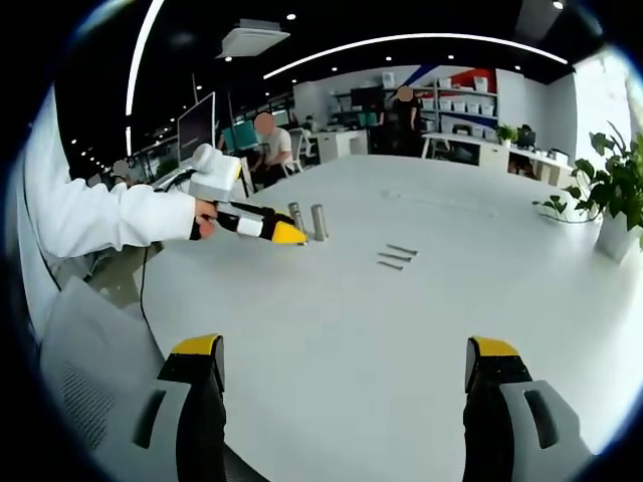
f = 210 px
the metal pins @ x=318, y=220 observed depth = 36.7 cm.
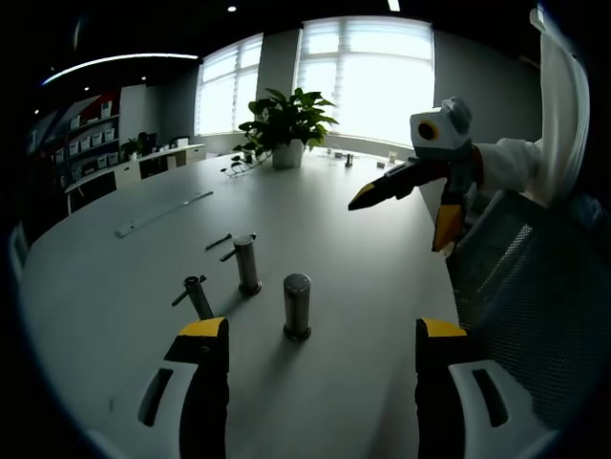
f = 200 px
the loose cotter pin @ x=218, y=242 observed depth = 29.0 cm.
